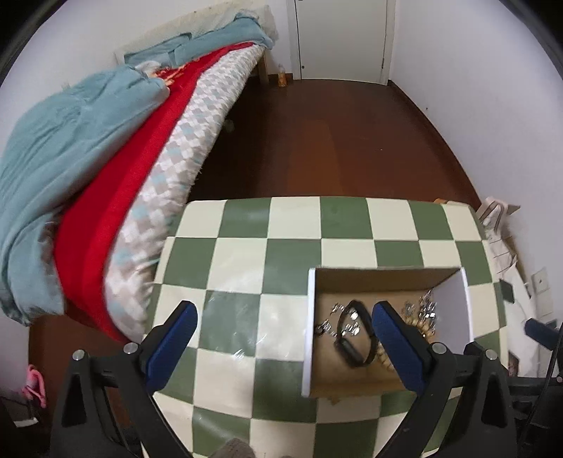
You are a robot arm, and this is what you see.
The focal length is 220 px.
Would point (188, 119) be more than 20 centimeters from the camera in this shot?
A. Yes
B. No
A.
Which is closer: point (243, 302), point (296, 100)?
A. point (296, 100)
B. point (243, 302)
B.
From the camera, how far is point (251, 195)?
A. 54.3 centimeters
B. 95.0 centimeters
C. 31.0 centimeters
B.
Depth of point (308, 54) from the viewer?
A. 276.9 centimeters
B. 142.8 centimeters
B.
